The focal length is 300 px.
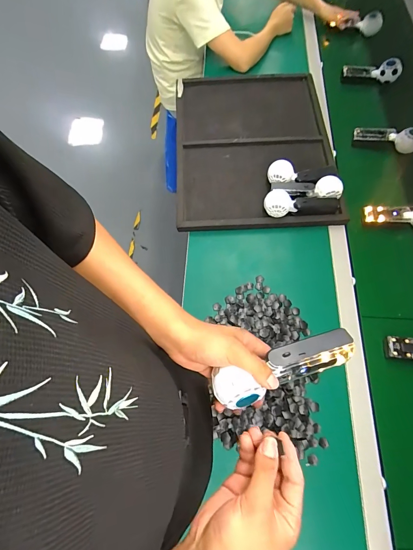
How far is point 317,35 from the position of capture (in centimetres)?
97.9

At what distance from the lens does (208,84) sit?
2.934 ft

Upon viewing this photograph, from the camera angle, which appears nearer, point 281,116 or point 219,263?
point 219,263

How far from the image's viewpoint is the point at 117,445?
20.7 cm

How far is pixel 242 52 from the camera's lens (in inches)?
36.48

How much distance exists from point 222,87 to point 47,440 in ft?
3.219

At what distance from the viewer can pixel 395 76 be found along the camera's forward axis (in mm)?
877

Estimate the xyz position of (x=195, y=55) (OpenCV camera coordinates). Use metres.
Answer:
(-0.037, -0.742, 1.003)

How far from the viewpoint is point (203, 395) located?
41.2 centimetres

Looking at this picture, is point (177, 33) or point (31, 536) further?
point (177, 33)

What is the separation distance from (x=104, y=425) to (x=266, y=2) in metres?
1.390

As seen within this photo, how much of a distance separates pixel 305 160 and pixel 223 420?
2.181 feet

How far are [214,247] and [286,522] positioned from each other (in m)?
0.539

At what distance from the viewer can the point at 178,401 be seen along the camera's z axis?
34.6cm

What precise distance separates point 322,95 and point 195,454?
0.976 m

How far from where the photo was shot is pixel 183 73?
108.4cm

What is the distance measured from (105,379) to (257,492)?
17.4 cm

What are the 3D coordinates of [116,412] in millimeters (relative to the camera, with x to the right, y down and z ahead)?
(-65, 100, 216)

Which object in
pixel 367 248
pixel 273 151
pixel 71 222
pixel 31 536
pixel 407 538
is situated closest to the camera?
pixel 31 536

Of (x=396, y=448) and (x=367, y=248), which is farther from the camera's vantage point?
(x=367, y=248)

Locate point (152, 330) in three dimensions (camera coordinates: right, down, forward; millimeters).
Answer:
(-61, 63, 338)

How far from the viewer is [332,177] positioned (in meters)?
0.709

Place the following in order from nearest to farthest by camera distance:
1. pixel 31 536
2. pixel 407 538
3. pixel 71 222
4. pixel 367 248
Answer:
pixel 31 536 → pixel 71 222 → pixel 407 538 → pixel 367 248
